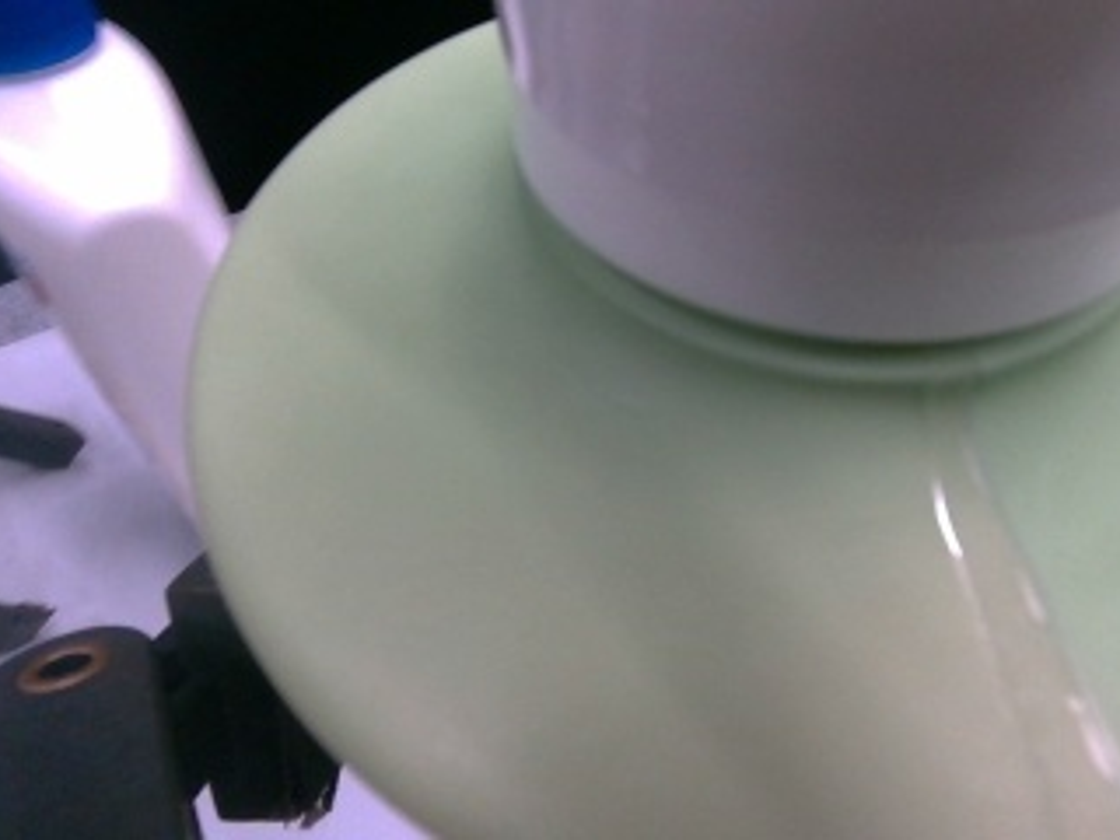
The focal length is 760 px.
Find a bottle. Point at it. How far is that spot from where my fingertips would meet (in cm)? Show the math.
Where the fingertips would meet: pixel (727, 463), depth ≈ 11.2 cm
Bottle: pixel (64, 148), depth ≈ 17.1 cm
Ahead = object depth - fingertip depth = 17.1 - 11.2 = 5.9 cm
Right of the fingertips ≈ -14.5 cm
Down from the fingertips ≈ -6.8 cm
Total distance = sqrt(ahead^2 + right^2 + down^2) = sqrt(5.9^2 + (-14.5)^2 + (-6.8)^2) = 17.1 cm
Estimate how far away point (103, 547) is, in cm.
31.8
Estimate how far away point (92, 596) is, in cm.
30.4
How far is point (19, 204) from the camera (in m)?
0.168
